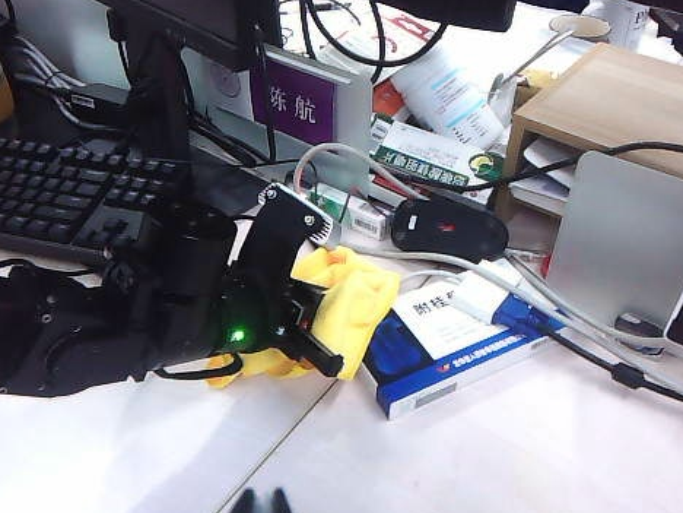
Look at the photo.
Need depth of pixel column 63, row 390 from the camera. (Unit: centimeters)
39.6 centimetres
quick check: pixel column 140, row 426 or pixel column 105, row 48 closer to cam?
pixel column 140, row 426
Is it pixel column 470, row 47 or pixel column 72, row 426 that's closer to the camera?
pixel column 72, row 426
